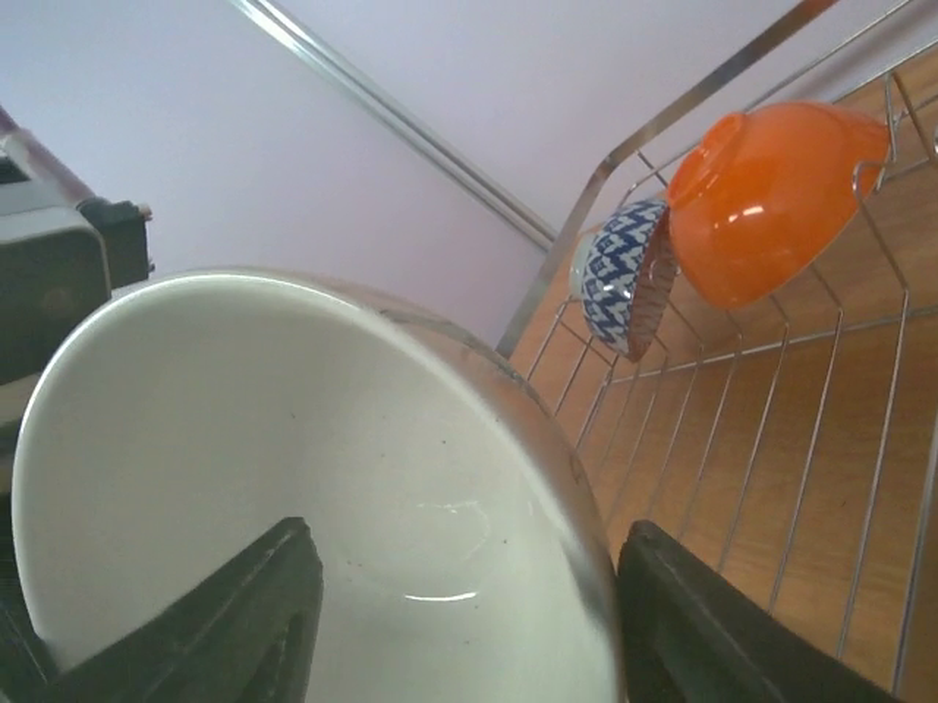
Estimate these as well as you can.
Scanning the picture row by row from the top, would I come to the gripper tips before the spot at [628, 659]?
yes
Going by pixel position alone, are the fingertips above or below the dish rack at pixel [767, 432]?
below
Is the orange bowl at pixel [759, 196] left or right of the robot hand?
right
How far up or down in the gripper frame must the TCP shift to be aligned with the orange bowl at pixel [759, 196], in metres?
up by 0.020 m
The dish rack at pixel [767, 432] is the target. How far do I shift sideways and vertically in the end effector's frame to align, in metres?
right by 0.164 m, then down by 0.107 m
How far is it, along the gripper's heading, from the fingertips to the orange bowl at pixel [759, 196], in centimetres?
19.4 cm
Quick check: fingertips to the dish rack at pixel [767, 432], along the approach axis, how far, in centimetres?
19.3 cm
